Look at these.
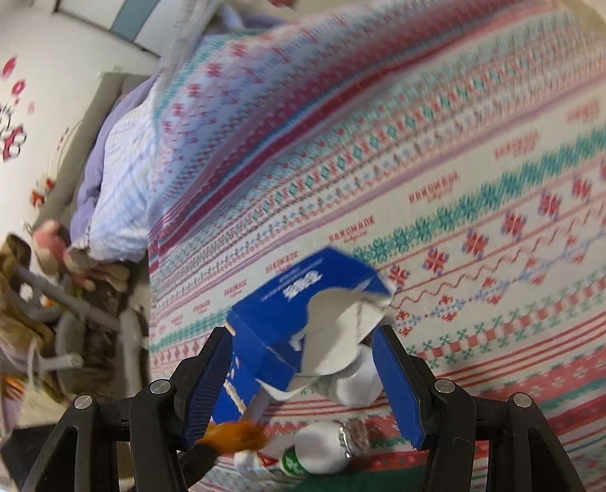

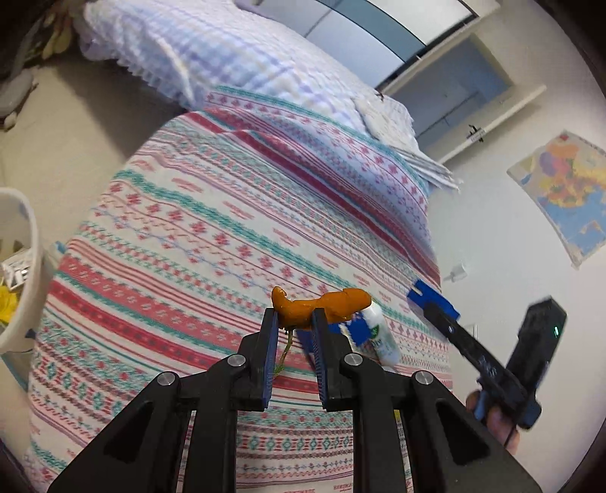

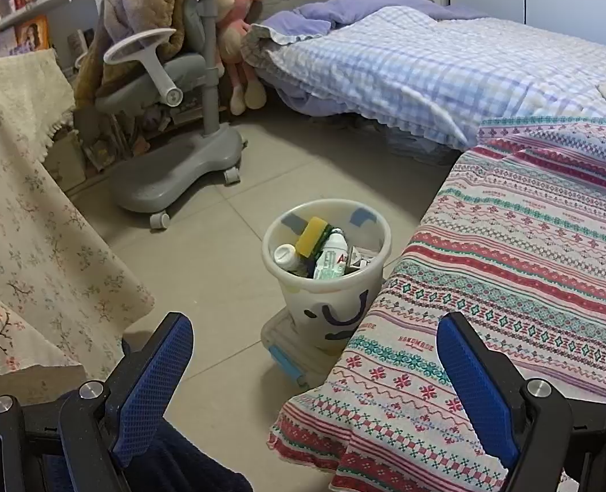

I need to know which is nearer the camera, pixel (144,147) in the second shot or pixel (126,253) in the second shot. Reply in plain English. Pixel (144,147) in the second shot and pixel (126,253) in the second shot differ in depth, and the closer of them is pixel (126,253) in the second shot.
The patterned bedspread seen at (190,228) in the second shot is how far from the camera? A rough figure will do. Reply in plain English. Relative to the camera, the patterned bedspread seen at (190,228) in the second shot sits at a depth of 235 mm.
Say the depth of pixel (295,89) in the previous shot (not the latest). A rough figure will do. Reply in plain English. The distance between the lens and pixel (295,89) in the previous shot (not the latest) is 378 mm.
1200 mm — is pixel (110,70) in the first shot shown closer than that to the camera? Nope.
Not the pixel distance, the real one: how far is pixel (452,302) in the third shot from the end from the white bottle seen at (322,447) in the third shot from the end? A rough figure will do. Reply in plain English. The vector from pixel (452,302) in the third shot from the end to the white bottle seen at (322,447) in the third shot from the end has a length of 117 mm.
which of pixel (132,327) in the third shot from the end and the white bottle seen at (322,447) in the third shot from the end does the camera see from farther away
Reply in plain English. Of the two, pixel (132,327) in the third shot from the end and the white bottle seen at (322,447) in the third shot from the end, the farther is pixel (132,327) in the third shot from the end.
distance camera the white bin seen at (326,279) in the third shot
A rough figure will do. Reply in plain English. The estimated depth of the white bin seen at (326,279) in the third shot from the camera is 503 mm.
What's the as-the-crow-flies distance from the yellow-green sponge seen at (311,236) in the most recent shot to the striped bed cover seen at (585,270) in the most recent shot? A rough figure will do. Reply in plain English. distance from the yellow-green sponge seen at (311,236) in the most recent shot to the striped bed cover seen at (585,270) in the most recent shot is roughly 402 mm
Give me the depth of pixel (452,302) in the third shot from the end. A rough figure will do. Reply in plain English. From where the picture was taken, pixel (452,302) in the third shot from the end is about 150 mm away.
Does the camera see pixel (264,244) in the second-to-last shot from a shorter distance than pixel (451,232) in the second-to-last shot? Yep.
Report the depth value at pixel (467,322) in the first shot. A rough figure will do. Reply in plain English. Relative to the camera, pixel (467,322) in the first shot sits at a depth of 141 mm.
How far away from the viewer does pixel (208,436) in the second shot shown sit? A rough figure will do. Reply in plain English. The z-distance from the camera to pixel (208,436) in the second shot shown is 40 mm.
